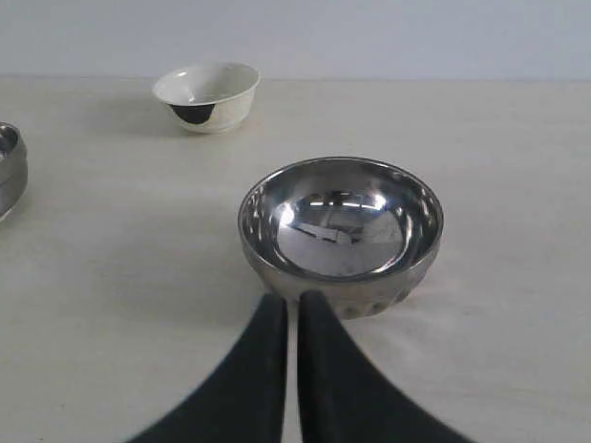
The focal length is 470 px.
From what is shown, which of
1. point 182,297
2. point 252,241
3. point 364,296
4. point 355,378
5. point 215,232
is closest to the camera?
point 355,378

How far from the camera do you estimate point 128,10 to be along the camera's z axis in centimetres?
66.0

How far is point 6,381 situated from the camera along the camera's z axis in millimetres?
315

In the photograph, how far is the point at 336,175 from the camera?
0.37 m

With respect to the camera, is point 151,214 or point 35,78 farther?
point 35,78

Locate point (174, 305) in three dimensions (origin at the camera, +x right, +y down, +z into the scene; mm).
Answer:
(-91, 62, 355)

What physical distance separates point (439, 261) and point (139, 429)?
0.24m

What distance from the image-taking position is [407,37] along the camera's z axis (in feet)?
2.01

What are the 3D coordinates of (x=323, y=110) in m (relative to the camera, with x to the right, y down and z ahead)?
(0.035, -0.142, 0.594)

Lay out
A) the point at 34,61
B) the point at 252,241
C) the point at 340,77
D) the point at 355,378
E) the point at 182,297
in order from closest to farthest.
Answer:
1. the point at 355,378
2. the point at 252,241
3. the point at 182,297
4. the point at 340,77
5. the point at 34,61

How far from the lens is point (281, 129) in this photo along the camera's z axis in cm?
56.0

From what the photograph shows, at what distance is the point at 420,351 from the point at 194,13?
1.794ft

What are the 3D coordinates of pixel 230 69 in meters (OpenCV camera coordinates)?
(-0.083, -0.195, 0.594)

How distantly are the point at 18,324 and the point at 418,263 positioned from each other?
0.951 feet

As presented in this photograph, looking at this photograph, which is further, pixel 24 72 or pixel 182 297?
pixel 24 72

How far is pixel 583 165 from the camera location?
1.499 feet

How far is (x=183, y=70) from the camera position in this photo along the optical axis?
58.9 centimetres

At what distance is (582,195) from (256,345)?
1.396 ft

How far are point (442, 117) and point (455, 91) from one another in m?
0.08

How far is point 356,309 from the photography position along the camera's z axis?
292 millimetres

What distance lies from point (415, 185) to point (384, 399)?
0.943ft

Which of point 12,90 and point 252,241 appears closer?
point 252,241

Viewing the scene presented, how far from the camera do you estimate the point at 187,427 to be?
65 millimetres
